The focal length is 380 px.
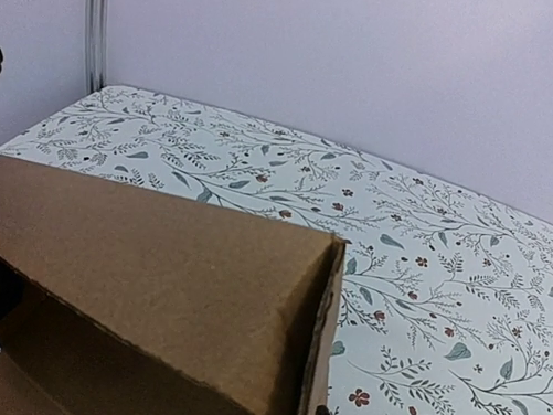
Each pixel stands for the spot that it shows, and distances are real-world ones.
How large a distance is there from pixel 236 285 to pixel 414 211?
1.569ft

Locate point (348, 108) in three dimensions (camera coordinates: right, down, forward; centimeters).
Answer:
(11.6, -16.2, 59.4)

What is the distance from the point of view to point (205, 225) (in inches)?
3.31

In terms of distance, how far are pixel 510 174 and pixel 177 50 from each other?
2.043 feet

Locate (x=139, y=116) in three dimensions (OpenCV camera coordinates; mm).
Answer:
(-228, -153, 589)

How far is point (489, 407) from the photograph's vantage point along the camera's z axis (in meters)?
0.271

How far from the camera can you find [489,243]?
1.554 feet

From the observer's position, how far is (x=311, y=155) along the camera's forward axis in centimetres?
57.3

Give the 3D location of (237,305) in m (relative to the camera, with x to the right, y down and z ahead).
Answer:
(-0.007, 0.017, 0.062)

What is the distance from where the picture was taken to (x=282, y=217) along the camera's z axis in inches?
17.27

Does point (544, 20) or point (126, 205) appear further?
point (544, 20)

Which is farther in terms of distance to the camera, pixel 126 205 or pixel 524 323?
pixel 524 323

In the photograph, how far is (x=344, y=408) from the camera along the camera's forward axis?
0.263m

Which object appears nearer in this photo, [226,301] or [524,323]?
[226,301]

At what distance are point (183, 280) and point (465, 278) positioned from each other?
42.5 cm

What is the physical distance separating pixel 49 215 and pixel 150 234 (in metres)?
0.033

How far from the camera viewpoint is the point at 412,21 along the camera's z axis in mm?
486

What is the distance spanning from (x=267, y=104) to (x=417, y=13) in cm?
29.1

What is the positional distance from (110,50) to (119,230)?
732mm

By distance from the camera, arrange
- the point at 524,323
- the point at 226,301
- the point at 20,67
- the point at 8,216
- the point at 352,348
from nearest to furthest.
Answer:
1. the point at 226,301
2. the point at 8,216
3. the point at 352,348
4. the point at 524,323
5. the point at 20,67

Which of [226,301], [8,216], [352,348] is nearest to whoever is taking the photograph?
[226,301]

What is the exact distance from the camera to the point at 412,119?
56.7cm

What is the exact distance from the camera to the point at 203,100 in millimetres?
667
